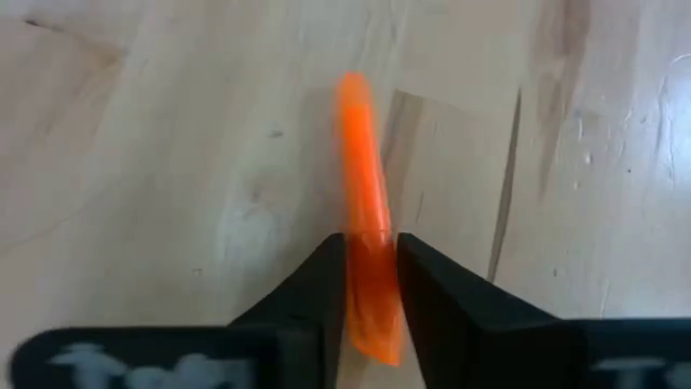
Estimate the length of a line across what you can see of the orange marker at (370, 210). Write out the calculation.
Real size ~ 8.6 cm
Opposite edges: (365, 80), (376, 359)
Apparent size = sqrt((376 - 365)**2 + (359 - 80)**2) = 279 px
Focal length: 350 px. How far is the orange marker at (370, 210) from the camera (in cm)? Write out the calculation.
Distance = focal length * real size / apparent size = 350 * 8.6 / 279 = 10.8 cm
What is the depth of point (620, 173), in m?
0.12
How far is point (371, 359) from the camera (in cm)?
10.2
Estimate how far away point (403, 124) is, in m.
0.12
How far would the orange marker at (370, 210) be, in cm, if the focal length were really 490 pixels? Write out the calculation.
Distance = focal length * real size / apparent size = 490 * 8.6 / 279 = 15.1 cm
